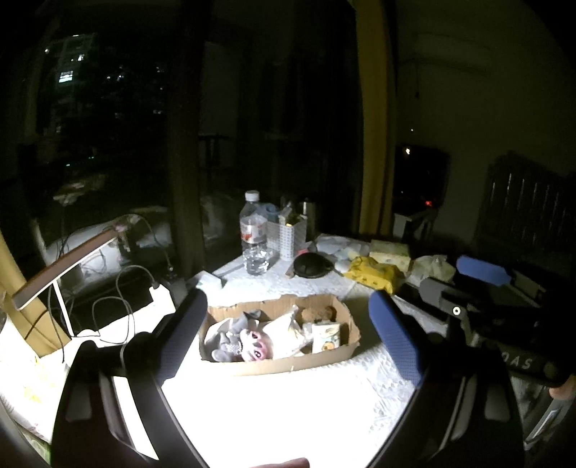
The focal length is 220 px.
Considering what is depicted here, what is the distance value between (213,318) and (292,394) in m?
0.204

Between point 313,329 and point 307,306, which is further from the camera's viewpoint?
point 307,306

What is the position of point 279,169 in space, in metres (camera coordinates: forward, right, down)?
(0.744, -0.024, -0.217)

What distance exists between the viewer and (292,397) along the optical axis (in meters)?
0.280

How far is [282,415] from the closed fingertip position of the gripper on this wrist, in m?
0.270

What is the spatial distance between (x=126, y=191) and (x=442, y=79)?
245.4 centimetres

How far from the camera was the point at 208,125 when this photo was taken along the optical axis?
0.501m

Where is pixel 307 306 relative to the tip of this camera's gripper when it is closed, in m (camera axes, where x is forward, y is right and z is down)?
(0.292, 0.042, 0.114)

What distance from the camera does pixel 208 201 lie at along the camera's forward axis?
22.63 inches

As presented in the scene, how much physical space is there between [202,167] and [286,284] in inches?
14.82

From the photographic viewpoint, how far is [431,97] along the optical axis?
144.9 cm

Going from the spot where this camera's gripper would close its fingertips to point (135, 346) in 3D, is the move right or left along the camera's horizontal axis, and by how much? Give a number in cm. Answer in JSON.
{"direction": "left", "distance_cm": 5.8}

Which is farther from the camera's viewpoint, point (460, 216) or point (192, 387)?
point (460, 216)

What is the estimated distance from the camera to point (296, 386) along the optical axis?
0.300m

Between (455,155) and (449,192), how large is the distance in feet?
1.196

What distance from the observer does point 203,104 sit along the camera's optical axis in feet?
1.533

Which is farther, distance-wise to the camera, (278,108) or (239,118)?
(278,108)

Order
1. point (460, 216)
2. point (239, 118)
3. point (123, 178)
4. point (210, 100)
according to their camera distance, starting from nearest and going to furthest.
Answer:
point (123, 178) < point (210, 100) < point (239, 118) < point (460, 216)

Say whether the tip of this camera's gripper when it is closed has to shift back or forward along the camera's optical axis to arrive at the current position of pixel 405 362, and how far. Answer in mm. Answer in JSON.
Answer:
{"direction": "back", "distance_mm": 60}

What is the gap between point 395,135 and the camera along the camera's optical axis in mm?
894

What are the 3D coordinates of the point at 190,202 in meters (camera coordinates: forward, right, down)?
(0.527, -0.249, -0.077)

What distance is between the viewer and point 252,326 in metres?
0.366

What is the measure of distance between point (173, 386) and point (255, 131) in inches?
26.65

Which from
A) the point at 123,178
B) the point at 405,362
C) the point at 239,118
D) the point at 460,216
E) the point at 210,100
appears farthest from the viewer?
the point at 460,216

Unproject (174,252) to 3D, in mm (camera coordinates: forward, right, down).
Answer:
(549, -308, 56)

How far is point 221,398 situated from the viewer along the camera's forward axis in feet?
0.873

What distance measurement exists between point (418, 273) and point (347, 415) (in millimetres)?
448
